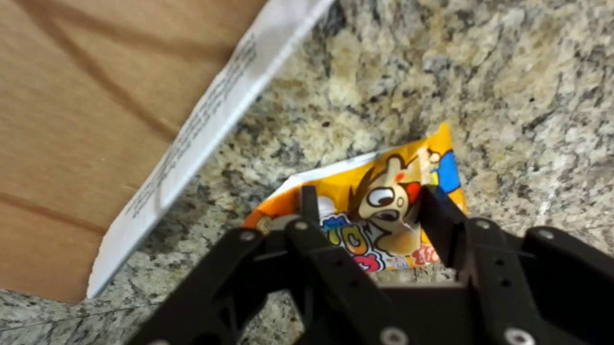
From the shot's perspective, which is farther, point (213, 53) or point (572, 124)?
point (572, 124)

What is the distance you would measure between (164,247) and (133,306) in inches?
2.76

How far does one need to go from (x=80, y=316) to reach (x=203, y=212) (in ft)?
0.446

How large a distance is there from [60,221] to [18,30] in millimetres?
98

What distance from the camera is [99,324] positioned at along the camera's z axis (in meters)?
0.233

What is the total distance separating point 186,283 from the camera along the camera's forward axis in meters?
0.094

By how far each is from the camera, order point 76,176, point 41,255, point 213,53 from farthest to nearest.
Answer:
point 41,255 → point 76,176 → point 213,53

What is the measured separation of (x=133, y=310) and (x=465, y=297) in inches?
8.76

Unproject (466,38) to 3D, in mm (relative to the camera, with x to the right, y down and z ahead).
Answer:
(60, -52, 134)

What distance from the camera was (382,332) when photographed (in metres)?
0.070

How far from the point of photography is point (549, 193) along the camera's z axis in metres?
0.194

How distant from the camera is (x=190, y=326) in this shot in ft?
0.262

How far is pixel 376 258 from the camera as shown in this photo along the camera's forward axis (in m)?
0.175

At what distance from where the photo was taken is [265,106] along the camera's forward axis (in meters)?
0.147

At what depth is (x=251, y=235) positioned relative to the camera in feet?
0.379

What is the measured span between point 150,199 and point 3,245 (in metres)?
0.109

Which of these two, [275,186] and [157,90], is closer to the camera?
[157,90]

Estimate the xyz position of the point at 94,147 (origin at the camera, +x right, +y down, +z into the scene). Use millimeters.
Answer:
(-93, -11, 152)

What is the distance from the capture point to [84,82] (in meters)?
0.134

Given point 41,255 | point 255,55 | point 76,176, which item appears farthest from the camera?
point 41,255

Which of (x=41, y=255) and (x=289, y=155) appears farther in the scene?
(x=41, y=255)

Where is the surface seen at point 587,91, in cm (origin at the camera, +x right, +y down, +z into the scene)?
(12.1, -3.6, 15.3)

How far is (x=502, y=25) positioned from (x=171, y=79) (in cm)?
12.7
